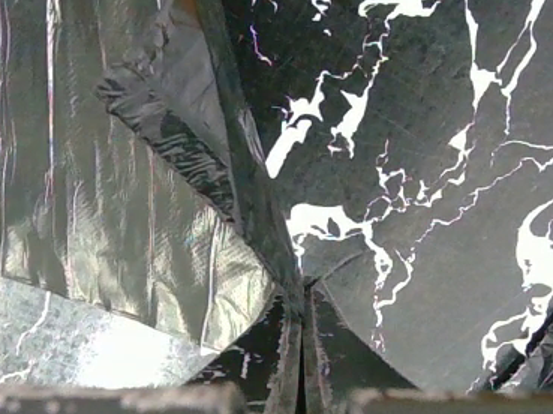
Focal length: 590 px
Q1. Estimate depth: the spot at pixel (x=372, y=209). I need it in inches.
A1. 8.1 inches

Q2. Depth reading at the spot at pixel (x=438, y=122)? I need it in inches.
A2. 7.5 inches

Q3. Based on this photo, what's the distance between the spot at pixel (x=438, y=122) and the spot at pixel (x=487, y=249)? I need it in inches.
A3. 2.1 inches

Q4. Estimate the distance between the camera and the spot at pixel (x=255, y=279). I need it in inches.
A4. 8.3 inches

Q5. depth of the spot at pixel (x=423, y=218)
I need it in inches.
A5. 8.1 inches

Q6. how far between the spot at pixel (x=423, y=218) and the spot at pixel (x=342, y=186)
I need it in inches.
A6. 1.2 inches

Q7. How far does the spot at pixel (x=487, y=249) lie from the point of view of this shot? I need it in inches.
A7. 8.2 inches

